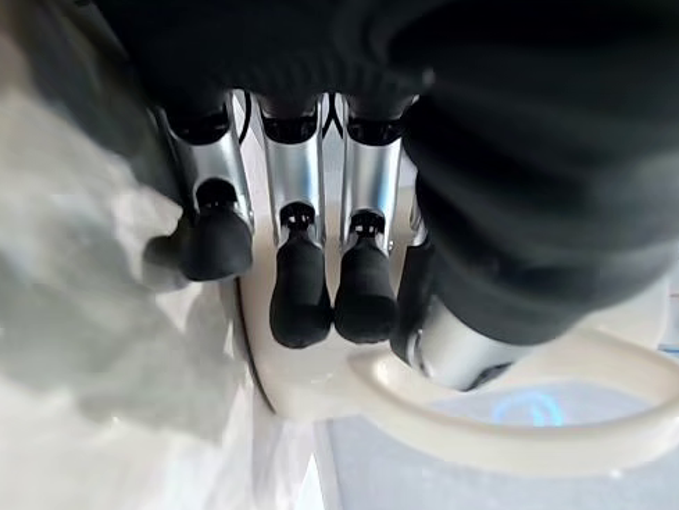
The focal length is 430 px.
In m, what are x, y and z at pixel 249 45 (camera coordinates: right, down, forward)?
(-0.014, -0.033, 0.071)

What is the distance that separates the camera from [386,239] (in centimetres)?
13.8

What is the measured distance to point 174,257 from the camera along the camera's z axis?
0.104 m

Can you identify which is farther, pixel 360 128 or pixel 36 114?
pixel 360 128

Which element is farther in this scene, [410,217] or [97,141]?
[410,217]

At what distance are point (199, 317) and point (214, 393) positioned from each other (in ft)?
0.073

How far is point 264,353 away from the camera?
14.7 cm

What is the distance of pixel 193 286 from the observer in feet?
0.369

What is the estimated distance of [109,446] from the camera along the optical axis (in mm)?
73

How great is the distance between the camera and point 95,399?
0.071 metres

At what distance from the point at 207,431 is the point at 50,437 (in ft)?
0.180

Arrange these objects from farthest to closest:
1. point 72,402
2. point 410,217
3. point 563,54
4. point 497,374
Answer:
1. point 410,217
2. point 497,374
3. point 72,402
4. point 563,54

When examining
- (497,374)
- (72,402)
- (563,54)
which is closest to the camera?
(563,54)

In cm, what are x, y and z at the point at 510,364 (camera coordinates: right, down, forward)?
(3.5, 2.3, 8.7)

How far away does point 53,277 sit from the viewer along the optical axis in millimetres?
66

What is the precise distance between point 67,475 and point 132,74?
0.077 metres

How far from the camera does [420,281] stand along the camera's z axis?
107 mm

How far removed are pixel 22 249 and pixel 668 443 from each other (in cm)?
17.0

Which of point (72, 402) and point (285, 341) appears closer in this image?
point (72, 402)

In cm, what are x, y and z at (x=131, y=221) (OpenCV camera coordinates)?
(-4.1, -0.6, 8.8)

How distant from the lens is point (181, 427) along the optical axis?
98 mm

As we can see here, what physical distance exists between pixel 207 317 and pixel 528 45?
0.329 feet

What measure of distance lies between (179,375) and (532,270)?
0.262ft
